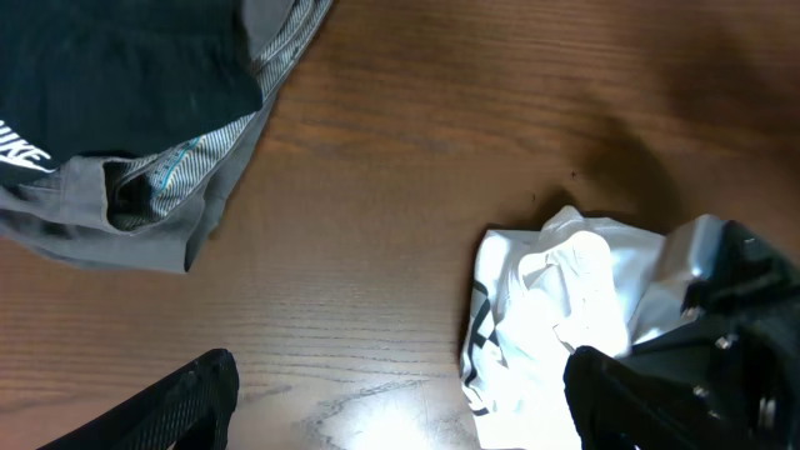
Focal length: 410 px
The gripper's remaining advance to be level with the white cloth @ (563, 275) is 15 cm.
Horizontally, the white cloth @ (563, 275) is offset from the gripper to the right.
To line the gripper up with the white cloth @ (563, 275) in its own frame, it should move 10 cm to the right and 7 cm down.
